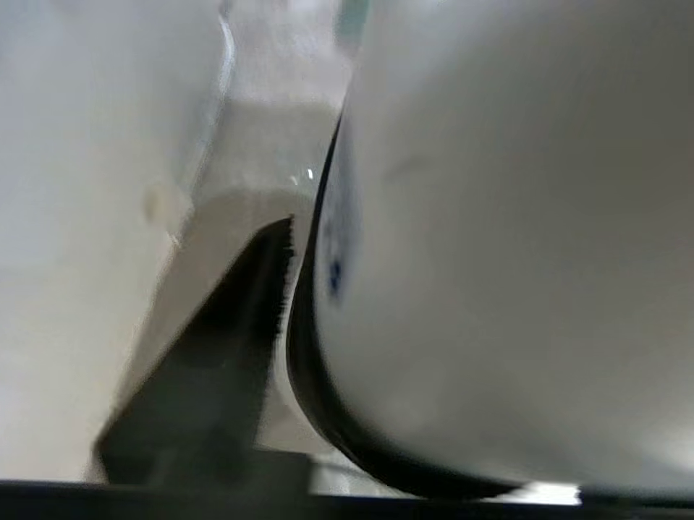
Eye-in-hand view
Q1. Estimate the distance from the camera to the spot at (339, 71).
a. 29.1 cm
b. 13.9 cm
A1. a

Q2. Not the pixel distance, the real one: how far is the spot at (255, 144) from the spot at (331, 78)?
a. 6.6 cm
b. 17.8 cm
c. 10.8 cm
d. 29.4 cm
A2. a

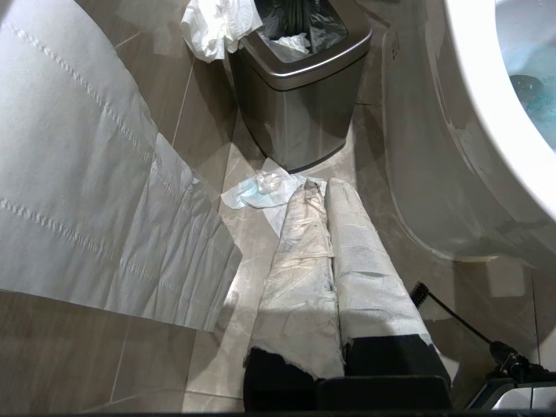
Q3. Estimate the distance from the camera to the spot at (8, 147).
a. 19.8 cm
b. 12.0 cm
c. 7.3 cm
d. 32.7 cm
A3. b

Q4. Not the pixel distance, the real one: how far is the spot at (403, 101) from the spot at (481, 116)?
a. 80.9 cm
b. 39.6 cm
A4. b

